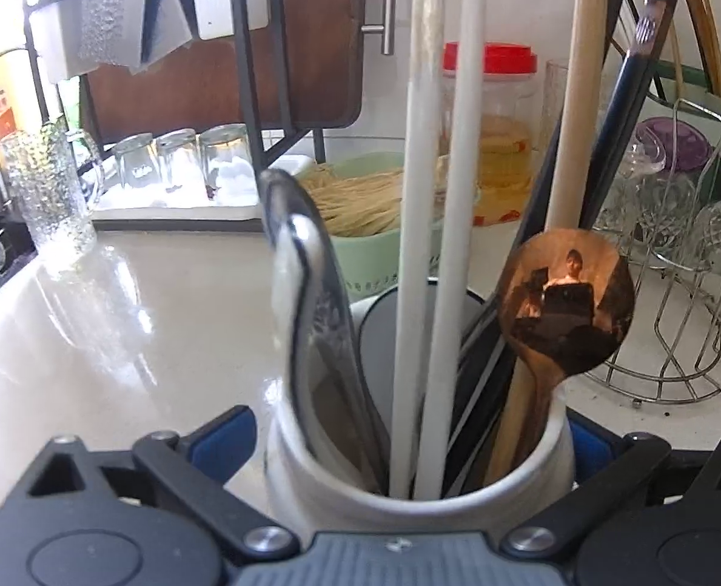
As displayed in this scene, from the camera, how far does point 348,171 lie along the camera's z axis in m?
0.402

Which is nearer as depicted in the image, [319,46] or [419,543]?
[419,543]

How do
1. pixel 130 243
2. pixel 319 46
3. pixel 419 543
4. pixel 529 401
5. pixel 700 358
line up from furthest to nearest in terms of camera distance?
1. pixel 130 243
2. pixel 319 46
3. pixel 700 358
4. pixel 529 401
5. pixel 419 543

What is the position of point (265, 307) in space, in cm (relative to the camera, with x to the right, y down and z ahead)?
(-7.3, 1.1, 34.2)

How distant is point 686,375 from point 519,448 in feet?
0.778

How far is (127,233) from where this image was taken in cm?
47.4

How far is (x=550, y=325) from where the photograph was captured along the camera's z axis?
8.2 cm

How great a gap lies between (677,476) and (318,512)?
0.246ft

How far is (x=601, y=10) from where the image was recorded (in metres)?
0.076

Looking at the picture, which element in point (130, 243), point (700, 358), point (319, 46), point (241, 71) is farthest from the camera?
point (130, 243)

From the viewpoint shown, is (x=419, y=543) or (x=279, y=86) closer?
(x=419, y=543)

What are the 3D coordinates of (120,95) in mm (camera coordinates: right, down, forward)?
(-310, -249, 475)

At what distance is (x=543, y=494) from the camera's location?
0.082m

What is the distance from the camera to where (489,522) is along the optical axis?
76mm

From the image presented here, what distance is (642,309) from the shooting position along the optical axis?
0.967 feet

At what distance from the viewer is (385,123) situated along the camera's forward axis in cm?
51.0

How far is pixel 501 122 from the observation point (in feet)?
1.235

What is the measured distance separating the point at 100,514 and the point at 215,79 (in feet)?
1.624

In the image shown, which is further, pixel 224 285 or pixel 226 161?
pixel 226 161

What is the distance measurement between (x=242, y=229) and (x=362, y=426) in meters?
0.377

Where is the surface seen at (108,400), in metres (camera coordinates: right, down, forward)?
(-0.178, 0.073, 0.274)

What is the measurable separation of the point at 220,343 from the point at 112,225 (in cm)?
28.6

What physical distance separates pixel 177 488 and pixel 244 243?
1.222 feet
